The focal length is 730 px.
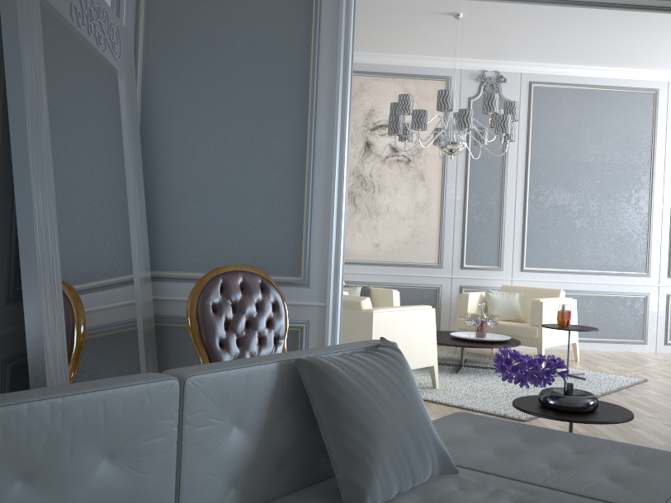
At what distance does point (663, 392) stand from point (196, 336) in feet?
11.9

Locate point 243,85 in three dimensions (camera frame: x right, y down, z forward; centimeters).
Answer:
(-41, -74, 327)

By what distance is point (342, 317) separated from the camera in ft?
14.7

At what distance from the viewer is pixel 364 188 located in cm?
696

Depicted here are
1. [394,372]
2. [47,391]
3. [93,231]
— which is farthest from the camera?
[93,231]

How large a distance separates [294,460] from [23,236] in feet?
2.74

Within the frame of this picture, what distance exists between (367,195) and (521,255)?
1600 mm

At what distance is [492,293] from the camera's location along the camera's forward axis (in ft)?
21.5

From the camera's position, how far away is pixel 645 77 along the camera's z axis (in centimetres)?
711

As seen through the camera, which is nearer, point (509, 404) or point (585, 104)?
point (509, 404)

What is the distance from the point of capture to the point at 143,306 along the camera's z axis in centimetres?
298

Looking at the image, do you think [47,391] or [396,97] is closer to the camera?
[47,391]

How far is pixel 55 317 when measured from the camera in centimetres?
188

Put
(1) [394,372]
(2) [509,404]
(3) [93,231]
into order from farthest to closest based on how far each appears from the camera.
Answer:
(2) [509,404] > (3) [93,231] > (1) [394,372]

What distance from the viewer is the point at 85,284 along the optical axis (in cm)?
222

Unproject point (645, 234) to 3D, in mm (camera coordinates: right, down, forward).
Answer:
(3035, -166, 7147)

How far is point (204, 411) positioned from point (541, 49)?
587cm

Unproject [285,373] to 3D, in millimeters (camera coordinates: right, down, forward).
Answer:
(-114, 277, 1656)

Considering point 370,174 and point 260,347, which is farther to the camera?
point 370,174

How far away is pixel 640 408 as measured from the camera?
453 cm

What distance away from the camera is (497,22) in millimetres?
5786

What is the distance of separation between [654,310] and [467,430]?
18.1 feet

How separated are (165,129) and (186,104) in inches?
5.9
